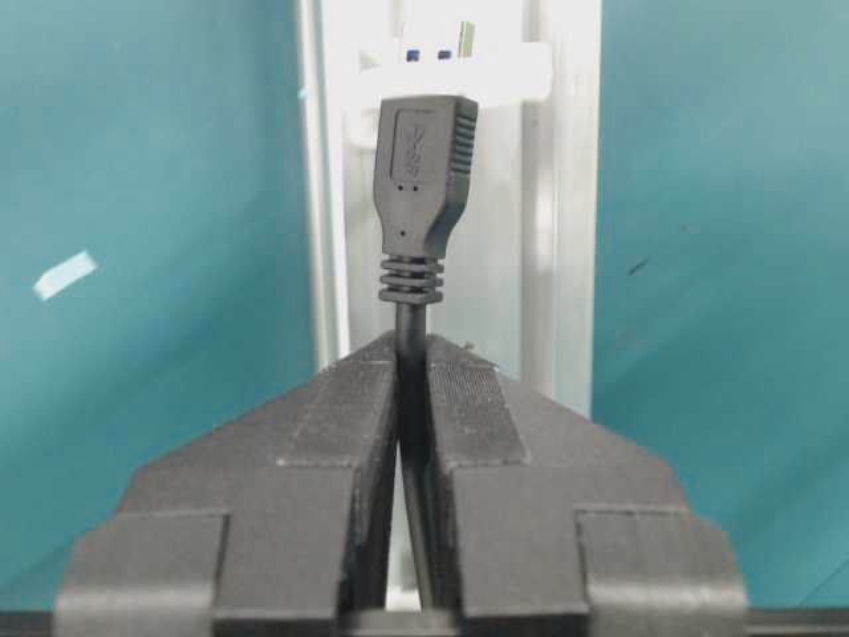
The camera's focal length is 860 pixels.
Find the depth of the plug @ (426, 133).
127 mm.
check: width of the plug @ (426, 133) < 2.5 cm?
Yes.
